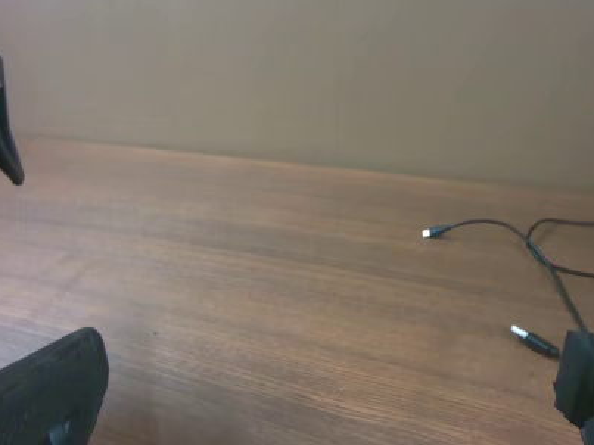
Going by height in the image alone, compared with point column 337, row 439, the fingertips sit higher.
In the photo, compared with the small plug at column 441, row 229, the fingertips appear lower.
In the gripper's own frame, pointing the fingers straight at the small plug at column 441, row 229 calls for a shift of 10.4 cm to the right and 18.7 cm down.
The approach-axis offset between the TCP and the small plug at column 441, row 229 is 36.7 cm.
